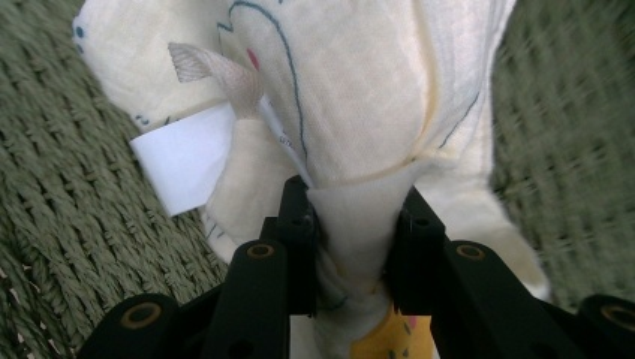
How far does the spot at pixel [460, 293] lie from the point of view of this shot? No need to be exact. 6 centimetres.
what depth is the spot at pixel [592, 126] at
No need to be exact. 13 centimetres.
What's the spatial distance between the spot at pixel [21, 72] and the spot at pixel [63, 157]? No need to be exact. 4 centimetres.
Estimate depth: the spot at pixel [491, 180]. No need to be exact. 12 centimetres.
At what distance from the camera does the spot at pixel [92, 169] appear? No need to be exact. 14 centimetres.
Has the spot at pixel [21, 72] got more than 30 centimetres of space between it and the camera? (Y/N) N.
